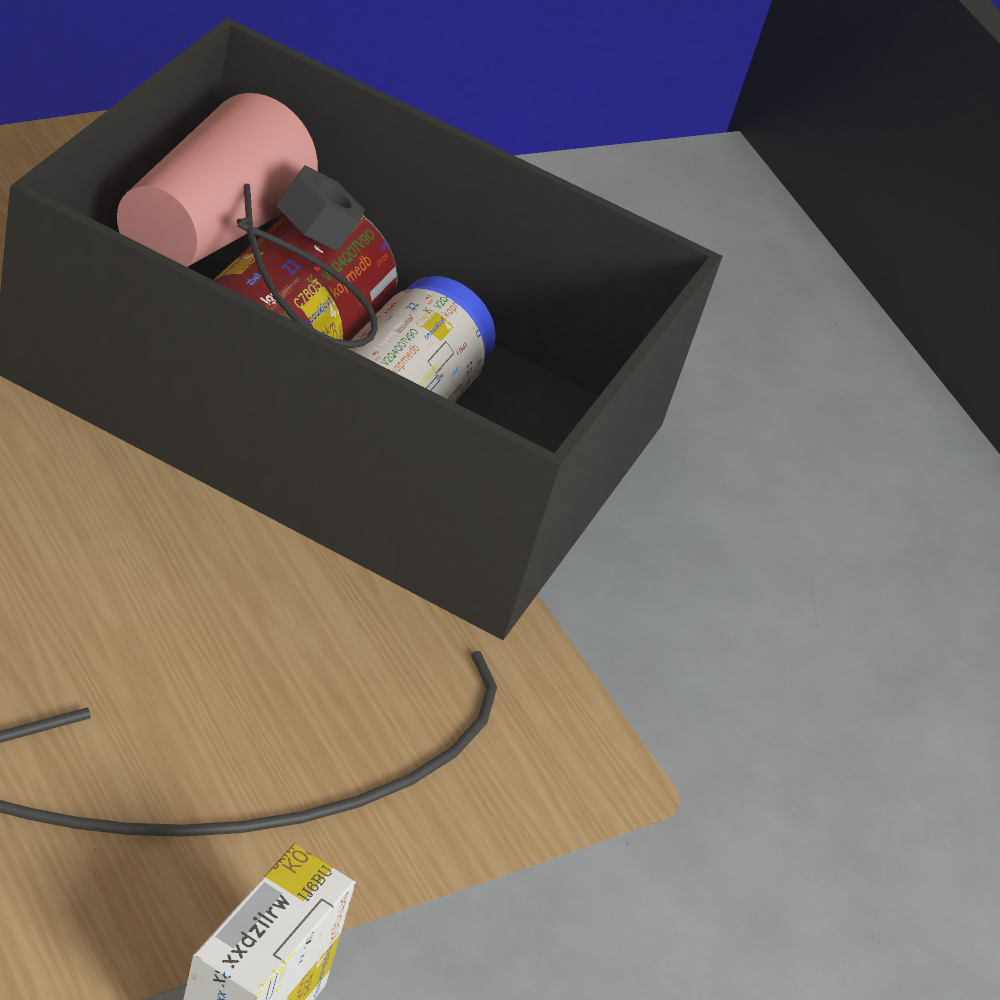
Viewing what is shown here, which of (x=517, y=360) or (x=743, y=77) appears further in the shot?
(x=743, y=77)

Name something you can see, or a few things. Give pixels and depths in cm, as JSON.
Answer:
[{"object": "nut", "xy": [320, 208], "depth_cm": 119.3}, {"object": "cup", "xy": [215, 178], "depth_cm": 119.7}]

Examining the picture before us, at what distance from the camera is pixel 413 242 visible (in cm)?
129.8

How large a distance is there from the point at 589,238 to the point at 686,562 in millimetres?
178

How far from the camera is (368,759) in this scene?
1085 millimetres

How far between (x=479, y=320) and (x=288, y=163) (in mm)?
129

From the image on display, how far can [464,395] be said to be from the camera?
4.189 ft

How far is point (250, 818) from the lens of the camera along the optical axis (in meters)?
1.046

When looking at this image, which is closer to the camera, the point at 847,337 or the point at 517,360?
the point at 517,360

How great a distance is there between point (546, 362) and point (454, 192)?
10.9cm

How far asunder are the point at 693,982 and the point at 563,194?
16.69 inches

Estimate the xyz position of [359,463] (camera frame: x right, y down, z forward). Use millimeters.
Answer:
(-67, -17, 1133)

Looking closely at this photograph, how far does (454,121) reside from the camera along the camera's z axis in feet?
8.701

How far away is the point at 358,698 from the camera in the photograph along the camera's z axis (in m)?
1.110

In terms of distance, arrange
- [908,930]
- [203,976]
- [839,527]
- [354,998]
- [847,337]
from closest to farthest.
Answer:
[203,976] < [354,998] < [908,930] < [839,527] < [847,337]

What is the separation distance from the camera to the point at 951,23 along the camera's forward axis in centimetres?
132.3

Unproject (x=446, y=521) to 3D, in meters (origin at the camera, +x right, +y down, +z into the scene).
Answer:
(-0.026, 0.010, 1.129)

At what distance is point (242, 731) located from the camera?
1.081 m
